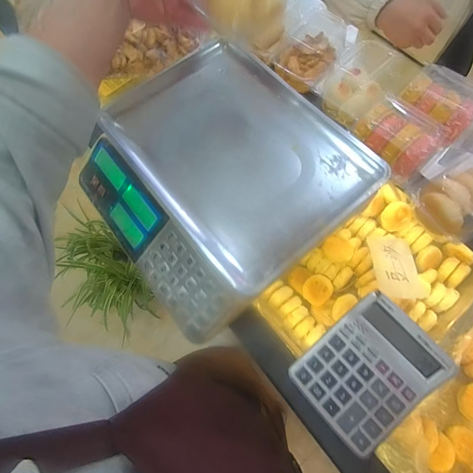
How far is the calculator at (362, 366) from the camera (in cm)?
37.9
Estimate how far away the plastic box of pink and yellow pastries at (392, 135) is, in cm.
47.0
